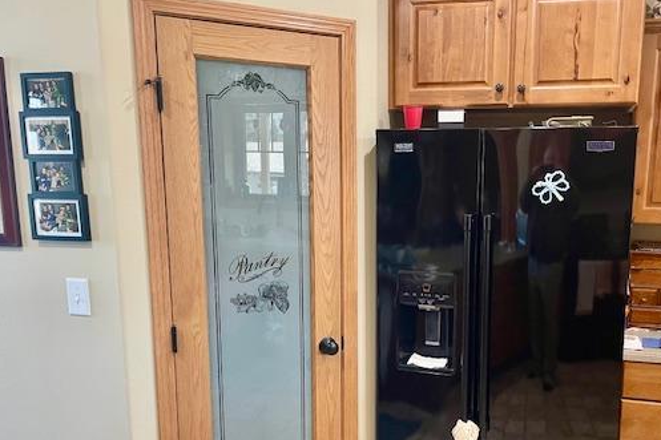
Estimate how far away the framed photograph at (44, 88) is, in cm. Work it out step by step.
Edge pixels: (21, 90), (73, 90)
True size ≈ 16.9 cm
Size in the image = 73 − 21 = 52 px
Focal length ≈ 580 px
Depth = focal length × true size ÷ size in the image = 580 × 16.9 ÷ 52 = 188.5 cm
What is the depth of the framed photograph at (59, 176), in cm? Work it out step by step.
Edge pixels: (29, 176), (82, 176)
True size ≈ 17.4 cm
Size in the image = 82 − 29 = 53 px
Depth = focal length × true size ÷ size in the image = 580 × 17.4 ÷ 53 = 190.4 cm
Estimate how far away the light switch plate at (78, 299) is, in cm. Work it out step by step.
Edge pixels: (77, 277), (79, 316)
True size ≈ 13.2 cm
Size in the image = √((79 − 77)² + (316 − 277)²) = 39 px
Depth = focal length × true size ÷ size in the image = 580 × 13.2 ÷ 39 = 196.3 cm
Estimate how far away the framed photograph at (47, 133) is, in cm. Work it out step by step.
Edge pixels: (21, 133), (80, 133)
True size ≈ 19.4 cm
Size in the image = 80 − 21 = 59 px
Depth = focal length × true size ÷ size in the image = 580 × 19.4 ÷ 59 = 190.7 cm
